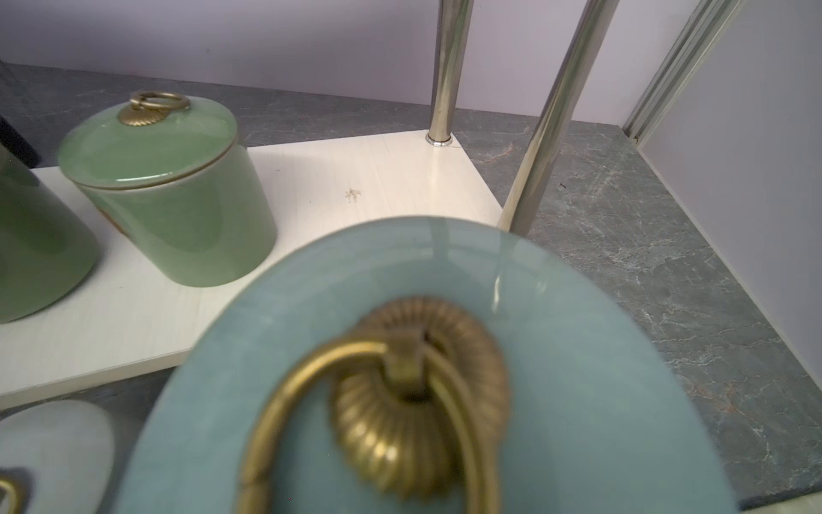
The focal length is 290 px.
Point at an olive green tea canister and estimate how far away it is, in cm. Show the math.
Pixel: (155, 157)
Edge pixels: (126, 235), (237, 127)
Span in pixels = sqrt((237 - 126)^2 + (235 - 127)^2) = 155 px
True span: about 8.0 cm
Distance from the camera = focal length * true span / span in pixels = 290 * 8.0 / 155 = 15.0 cm
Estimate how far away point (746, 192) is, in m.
0.365
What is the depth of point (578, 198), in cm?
39.8
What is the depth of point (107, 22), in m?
0.460
